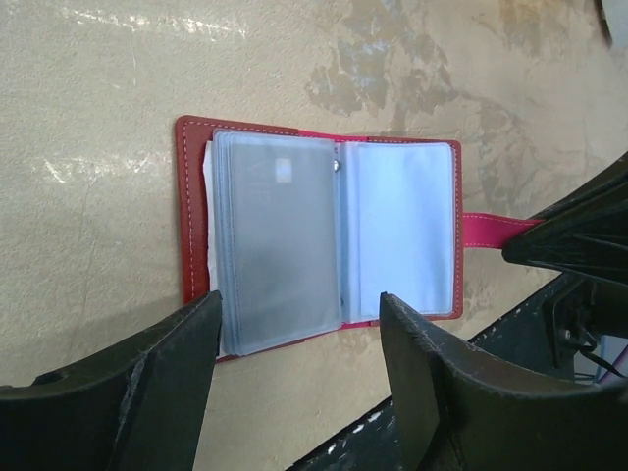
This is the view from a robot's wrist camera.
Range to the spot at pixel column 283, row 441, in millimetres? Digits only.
190
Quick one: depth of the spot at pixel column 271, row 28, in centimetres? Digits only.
17.8
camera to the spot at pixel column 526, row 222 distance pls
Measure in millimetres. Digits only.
218
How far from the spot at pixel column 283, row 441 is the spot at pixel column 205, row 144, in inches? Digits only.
5.8
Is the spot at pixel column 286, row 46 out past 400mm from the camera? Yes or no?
no
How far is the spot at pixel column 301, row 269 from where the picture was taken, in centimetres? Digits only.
17.8
